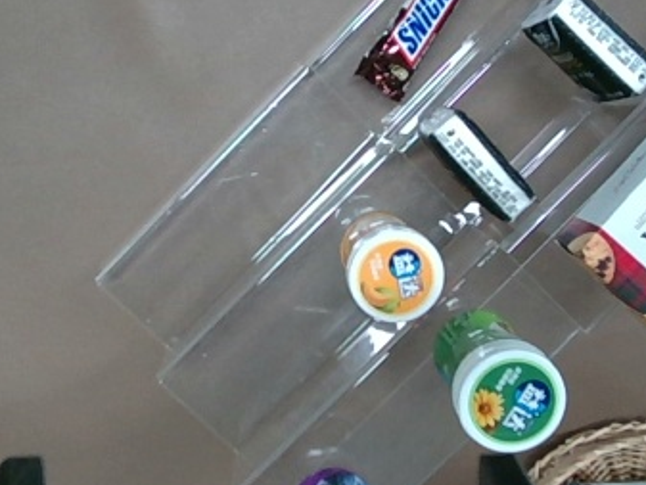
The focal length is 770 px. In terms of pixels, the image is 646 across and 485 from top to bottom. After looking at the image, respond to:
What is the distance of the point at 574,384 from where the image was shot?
61.8 centimetres

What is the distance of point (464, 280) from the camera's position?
565mm

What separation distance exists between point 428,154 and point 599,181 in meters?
0.125

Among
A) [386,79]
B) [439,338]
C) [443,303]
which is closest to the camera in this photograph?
[439,338]

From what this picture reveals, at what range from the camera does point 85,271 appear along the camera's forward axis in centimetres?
58.6

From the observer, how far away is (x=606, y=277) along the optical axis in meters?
0.425

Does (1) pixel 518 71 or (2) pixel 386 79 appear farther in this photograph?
(1) pixel 518 71

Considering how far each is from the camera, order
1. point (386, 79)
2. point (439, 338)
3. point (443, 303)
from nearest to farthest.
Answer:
point (439, 338) → point (386, 79) → point (443, 303)

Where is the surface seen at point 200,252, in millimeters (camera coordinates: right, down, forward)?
(-94, 7, 586)

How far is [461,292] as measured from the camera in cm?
56.7

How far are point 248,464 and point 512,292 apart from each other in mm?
248

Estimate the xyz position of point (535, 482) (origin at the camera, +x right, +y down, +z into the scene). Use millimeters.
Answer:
(161, 182, 591)

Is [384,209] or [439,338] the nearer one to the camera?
[439,338]

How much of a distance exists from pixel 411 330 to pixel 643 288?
8.17 inches

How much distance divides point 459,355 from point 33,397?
14.22 inches

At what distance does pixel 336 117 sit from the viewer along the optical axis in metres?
0.571

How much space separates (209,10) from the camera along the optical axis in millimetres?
559

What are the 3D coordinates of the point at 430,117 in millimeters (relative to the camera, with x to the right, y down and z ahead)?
(65, -76, 461)

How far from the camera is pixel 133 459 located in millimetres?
612

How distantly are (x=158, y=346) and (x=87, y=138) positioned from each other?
16.9 centimetres

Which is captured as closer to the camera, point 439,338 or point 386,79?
point 439,338

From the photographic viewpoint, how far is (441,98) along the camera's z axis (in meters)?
0.568

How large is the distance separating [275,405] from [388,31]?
29.7 centimetres
